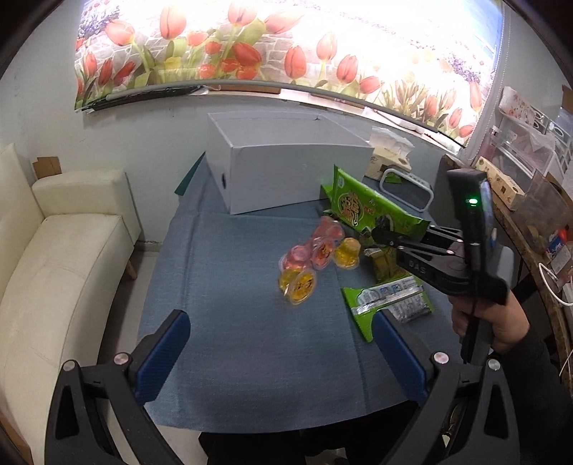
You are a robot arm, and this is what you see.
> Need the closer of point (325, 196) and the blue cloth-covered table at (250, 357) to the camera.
blue cloth-covered table at (250, 357)
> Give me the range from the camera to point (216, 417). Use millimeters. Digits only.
162
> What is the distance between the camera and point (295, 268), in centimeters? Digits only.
27.4
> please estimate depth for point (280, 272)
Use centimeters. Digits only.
29.2
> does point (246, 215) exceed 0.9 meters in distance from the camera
no
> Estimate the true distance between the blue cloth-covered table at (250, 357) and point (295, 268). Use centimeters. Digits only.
12.1
